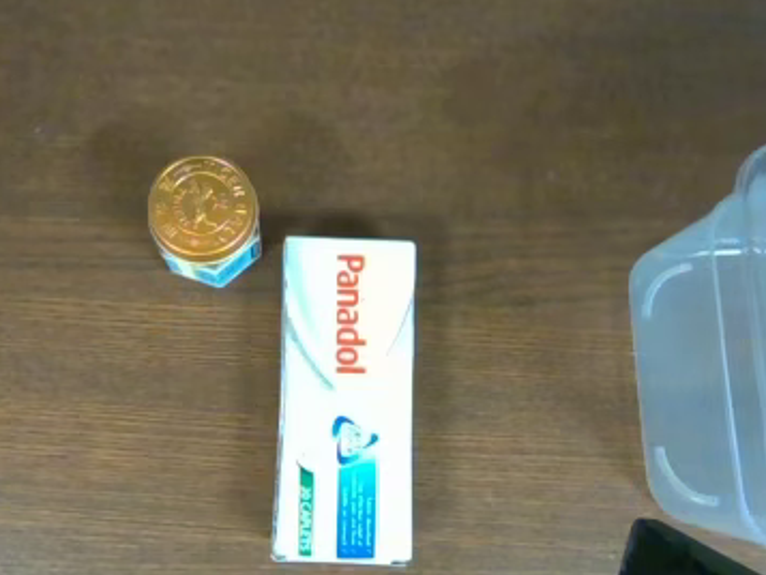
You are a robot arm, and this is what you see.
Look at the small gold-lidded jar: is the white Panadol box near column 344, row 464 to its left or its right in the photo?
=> right
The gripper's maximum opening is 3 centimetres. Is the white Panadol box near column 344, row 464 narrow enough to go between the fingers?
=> no
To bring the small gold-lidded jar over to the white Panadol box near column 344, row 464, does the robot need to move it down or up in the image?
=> down
